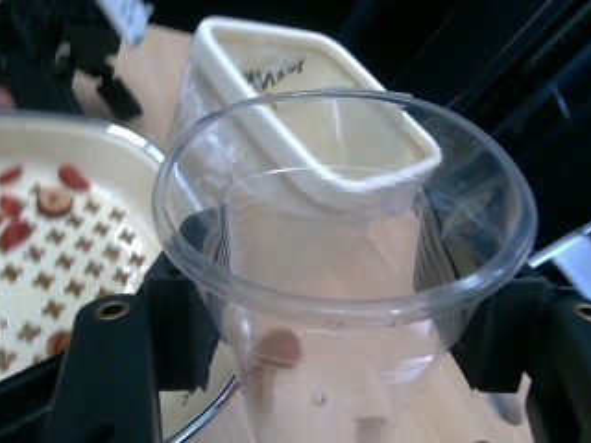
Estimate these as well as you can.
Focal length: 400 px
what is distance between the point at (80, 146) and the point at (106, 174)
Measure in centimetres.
About 1.6 cm, straight-line.
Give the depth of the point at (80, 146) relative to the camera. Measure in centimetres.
It's 17.8 cm away.
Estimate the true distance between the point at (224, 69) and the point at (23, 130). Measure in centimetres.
Estimated: 11.3 cm.
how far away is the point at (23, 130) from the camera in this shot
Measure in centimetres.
I'd say 16.4 cm.
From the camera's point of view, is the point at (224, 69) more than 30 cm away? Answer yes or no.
no
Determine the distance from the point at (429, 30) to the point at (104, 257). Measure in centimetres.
About 145.7 cm apart.
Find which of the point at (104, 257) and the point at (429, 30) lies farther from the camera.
Farther: the point at (429, 30)
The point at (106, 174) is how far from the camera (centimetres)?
18.7 cm.
